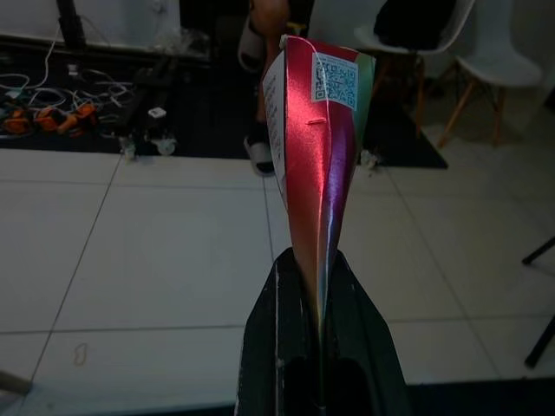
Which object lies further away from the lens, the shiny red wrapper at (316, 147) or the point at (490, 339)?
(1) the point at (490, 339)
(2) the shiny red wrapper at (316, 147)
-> (1) the point at (490, 339)
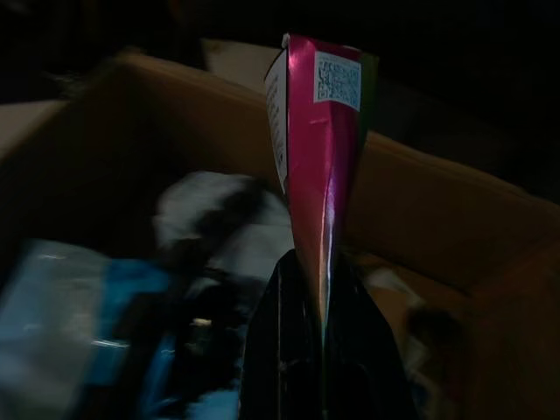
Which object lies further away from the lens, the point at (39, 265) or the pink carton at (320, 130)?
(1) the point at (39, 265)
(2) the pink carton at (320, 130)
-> (1) the point at (39, 265)
